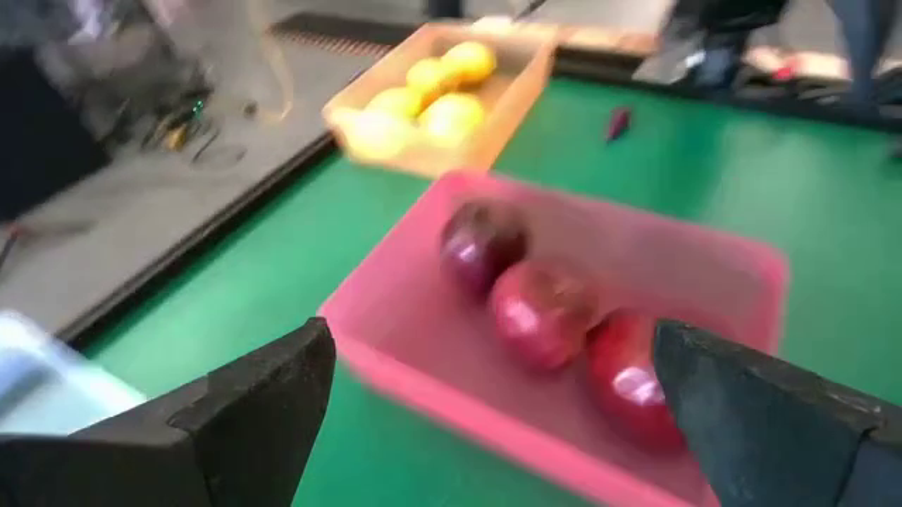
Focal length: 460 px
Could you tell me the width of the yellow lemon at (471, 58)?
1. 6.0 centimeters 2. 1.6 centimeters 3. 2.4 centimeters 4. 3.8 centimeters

1.

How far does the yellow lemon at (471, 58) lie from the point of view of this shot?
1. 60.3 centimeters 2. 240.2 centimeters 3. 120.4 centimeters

1.

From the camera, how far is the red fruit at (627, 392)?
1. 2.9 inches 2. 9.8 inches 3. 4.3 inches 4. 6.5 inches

2.

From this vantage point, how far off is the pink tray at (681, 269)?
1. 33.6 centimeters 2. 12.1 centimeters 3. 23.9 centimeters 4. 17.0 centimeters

1.

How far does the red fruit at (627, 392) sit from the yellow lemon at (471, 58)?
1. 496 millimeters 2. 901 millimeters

1.

